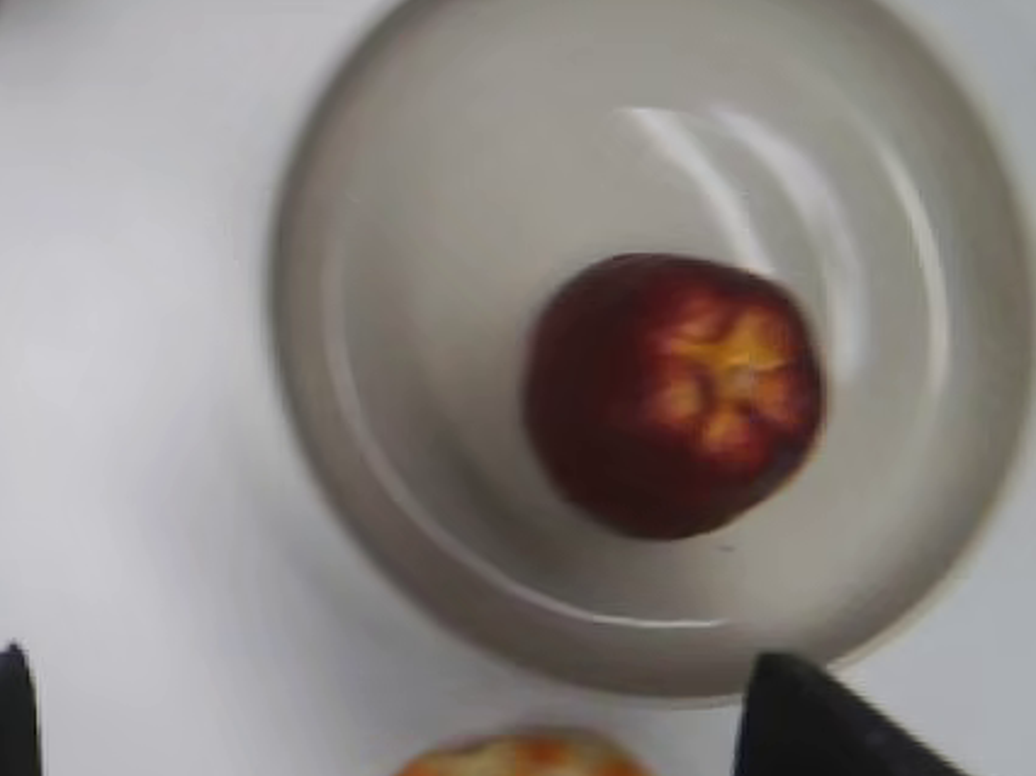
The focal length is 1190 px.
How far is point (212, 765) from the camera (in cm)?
35.2
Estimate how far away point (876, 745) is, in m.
0.098
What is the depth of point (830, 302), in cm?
36.7
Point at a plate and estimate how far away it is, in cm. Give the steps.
Position in the image: (385, 246)
Endpoints: (289, 158), (1018, 450)
Size in pixels = sqrt((1018 - 289)^2 + (450 - 158)^2) = 785 px
Real size: about 22.9 cm
Distance from the camera = focal length * real size / size in pixels = 1190 * 22.9 / 785 = 34.7 cm
